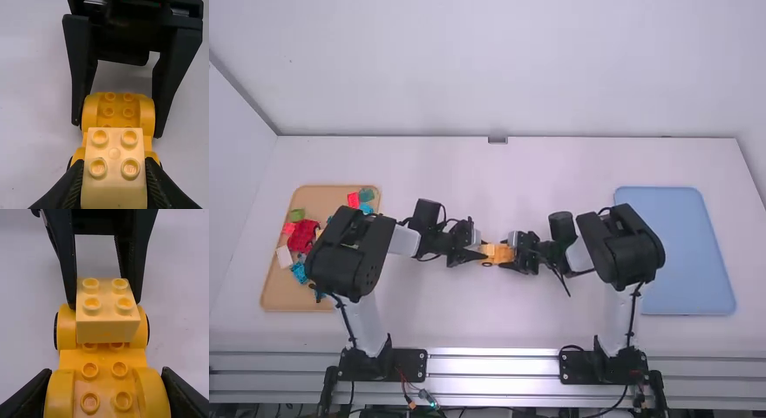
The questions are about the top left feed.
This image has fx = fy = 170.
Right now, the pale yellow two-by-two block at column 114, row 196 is 0.016 metres from the gripper tips.
